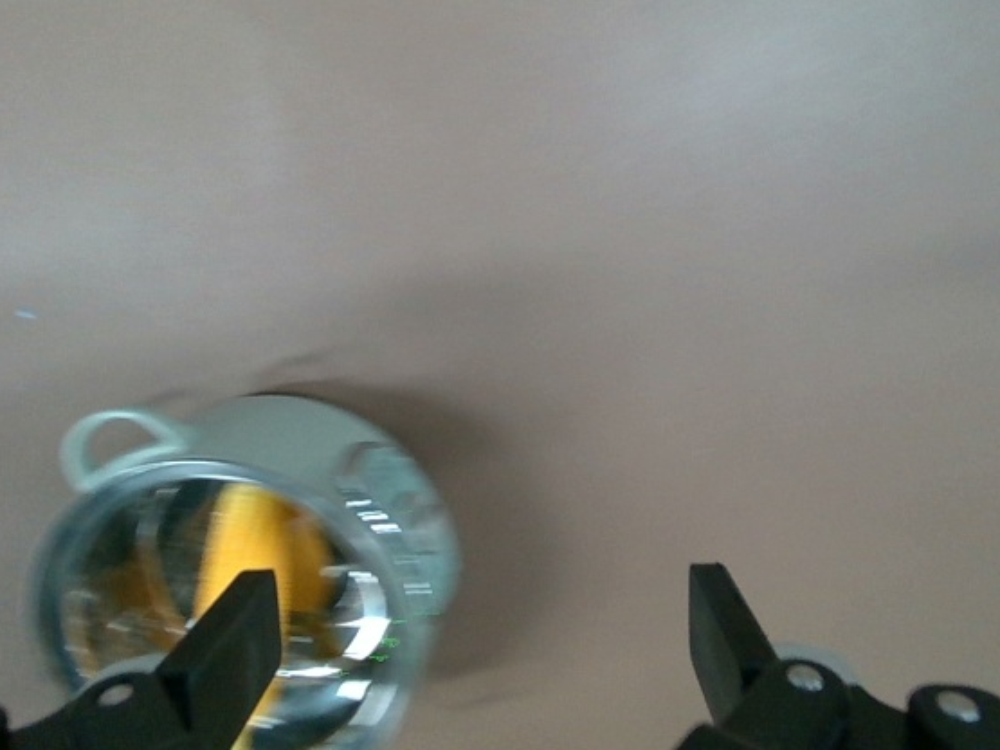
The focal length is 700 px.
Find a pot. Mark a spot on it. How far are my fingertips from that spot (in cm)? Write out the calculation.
Where the fingertips would meet: pixel (488, 574), depth ≈ 16.4 cm
Pot: pixel (393, 532), depth ≈ 43.5 cm
Forward = object depth − fingertip depth = 43.5 − 16.4 = 27.1 cm
Right of the fingertips ≈ -7.7 cm
Down from the fingertips ≈ 7.3 cm
Total distance = √(forward² + right² + down²) = √(27.1² + (-7.7)² + 7.3²) = 29.1 cm
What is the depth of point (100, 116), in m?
0.487
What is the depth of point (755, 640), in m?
0.116
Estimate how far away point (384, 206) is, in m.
0.488
